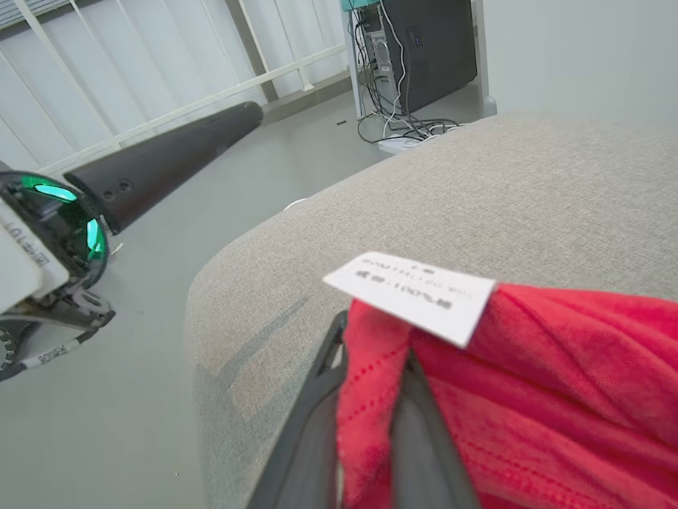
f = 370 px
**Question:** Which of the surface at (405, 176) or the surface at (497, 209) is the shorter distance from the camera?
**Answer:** The surface at (497, 209)

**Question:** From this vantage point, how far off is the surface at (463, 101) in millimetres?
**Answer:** 1719 millimetres

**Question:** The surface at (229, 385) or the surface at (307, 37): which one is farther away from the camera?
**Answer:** The surface at (307, 37)

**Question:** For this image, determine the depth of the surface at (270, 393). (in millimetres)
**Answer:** 217 millimetres

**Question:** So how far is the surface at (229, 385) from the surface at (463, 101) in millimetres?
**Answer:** 1825 millimetres

